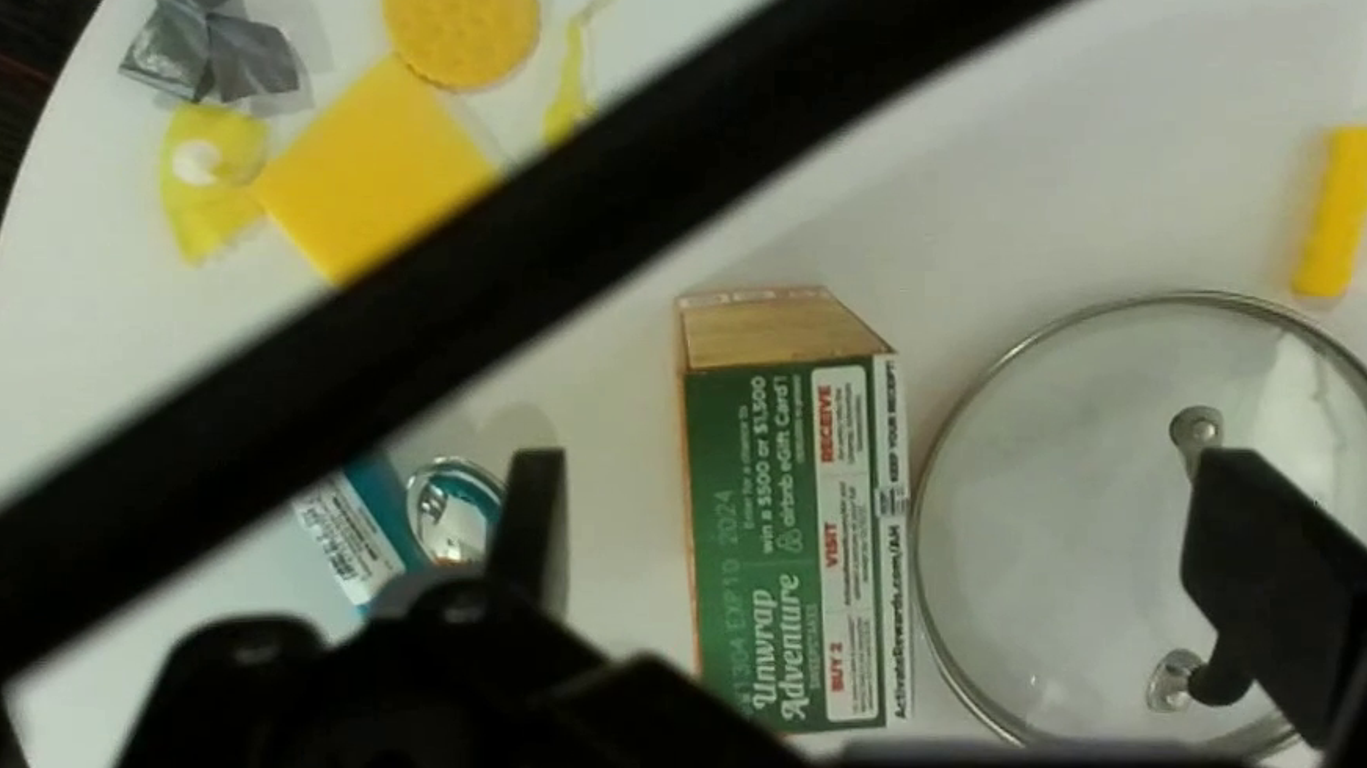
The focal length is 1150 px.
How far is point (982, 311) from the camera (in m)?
0.374
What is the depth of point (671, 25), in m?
0.357
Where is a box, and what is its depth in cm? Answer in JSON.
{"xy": [792, 533], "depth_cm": 26.3}
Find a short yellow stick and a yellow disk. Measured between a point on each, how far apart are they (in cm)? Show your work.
Short yellow stick: pixel (1339, 212), depth: about 35.8 cm
Yellow disk: pixel (460, 7), depth: about 35.4 cm
Gap in the image plane: about 28.0 cm
Depth gap = 35.8 - 35.4 = 0.4 cm
Total distance = sqrt(gap in the image plane^2 + depth gap^2) = sqrt(28.0^2 + 0.4^2) = 28.0 cm
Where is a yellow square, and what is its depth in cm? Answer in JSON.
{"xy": [384, 163], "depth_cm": 36.4}
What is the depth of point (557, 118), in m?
0.362
